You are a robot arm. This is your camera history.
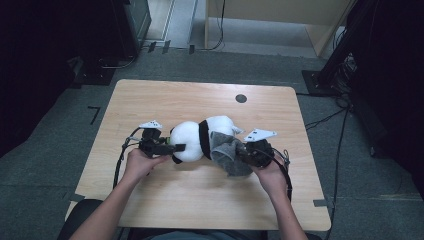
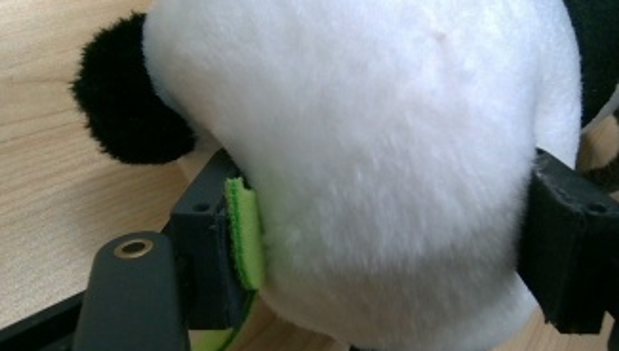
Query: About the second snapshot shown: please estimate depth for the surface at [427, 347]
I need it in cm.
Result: 7.8 centimeters
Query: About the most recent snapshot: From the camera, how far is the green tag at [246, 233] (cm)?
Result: 7.7 centimeters
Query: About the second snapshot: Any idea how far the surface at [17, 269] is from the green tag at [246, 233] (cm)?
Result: 8.3 centimeters
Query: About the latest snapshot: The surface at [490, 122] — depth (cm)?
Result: 7.0 centimeters
